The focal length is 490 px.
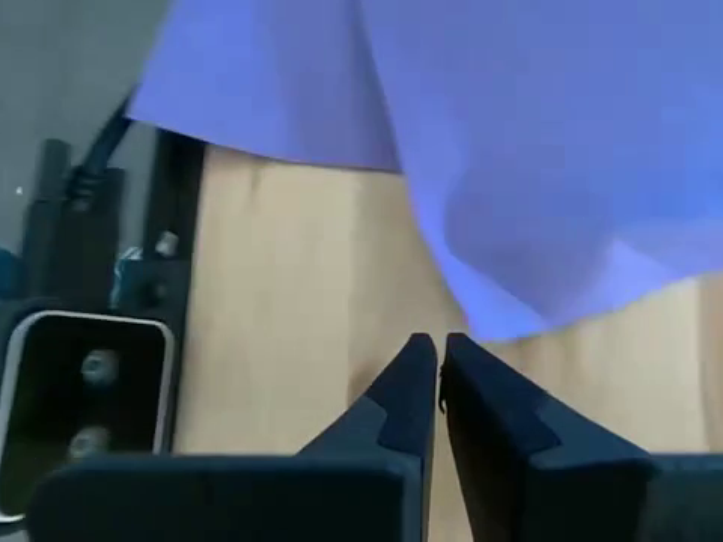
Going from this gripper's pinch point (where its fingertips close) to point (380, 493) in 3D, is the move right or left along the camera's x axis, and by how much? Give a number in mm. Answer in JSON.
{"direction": "left", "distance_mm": 18}

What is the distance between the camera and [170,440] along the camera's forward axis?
145 millimetres

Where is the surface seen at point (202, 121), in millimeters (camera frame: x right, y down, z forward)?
(-50, -48, 160)

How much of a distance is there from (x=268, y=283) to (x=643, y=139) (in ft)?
0.368

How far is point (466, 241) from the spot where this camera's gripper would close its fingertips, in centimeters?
3.8

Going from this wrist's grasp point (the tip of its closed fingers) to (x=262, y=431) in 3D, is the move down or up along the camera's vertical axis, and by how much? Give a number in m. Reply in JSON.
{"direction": "down", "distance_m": 0.026}

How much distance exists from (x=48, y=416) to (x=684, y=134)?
0.547 ft

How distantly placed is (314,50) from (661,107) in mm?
105

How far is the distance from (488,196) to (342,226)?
0.043m

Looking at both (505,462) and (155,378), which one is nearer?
(505,462)

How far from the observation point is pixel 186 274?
155mm

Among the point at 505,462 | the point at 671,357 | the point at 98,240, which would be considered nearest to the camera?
the point at 505,462

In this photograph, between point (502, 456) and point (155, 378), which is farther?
point (155, 378)

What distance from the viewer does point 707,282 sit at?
0.377ft

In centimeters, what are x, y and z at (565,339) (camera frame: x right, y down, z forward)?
(5.3, 1.8, 12.2)

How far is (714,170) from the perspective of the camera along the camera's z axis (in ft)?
0.384

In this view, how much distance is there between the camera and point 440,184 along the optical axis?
13.7 cm

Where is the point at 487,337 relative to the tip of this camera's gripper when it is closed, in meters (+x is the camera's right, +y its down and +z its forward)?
(0.014, -0.001, 0.019)

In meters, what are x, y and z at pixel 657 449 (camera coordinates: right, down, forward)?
(0.071, 0.043, 0.112)

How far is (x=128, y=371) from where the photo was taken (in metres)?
0.129

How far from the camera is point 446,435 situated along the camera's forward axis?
126 millimetres

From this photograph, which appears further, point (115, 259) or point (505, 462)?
point (115, 259)

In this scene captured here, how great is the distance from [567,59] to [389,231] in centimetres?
7.0

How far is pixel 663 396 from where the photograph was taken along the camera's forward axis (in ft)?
0.372

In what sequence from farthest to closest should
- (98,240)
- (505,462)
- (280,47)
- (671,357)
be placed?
1. (280,47)
2. (98,240)
3. (671,357)
4. (505,462)

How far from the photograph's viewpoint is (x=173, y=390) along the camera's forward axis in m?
0.147

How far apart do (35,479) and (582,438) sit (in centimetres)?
11.0
